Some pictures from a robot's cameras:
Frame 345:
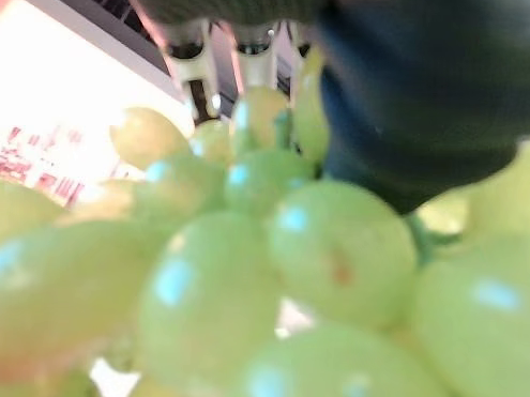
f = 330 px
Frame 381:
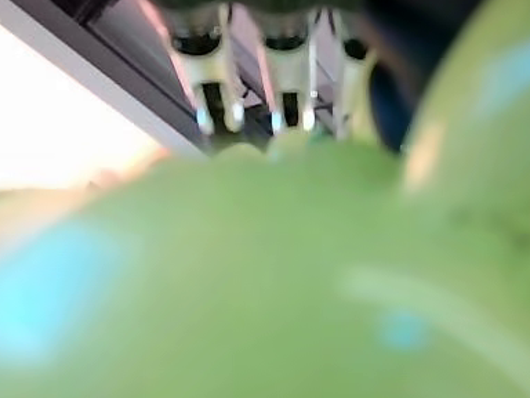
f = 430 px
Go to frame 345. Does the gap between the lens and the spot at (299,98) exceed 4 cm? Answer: Yep.
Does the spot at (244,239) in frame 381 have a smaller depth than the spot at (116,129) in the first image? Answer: Yep.
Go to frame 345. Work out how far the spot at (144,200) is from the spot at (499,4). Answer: 6.6 cm.
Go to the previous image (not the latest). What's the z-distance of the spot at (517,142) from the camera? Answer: 5.0 cm.
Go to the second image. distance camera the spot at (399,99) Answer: 5.1 cm.
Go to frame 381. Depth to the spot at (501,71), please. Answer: 3.6 cm.
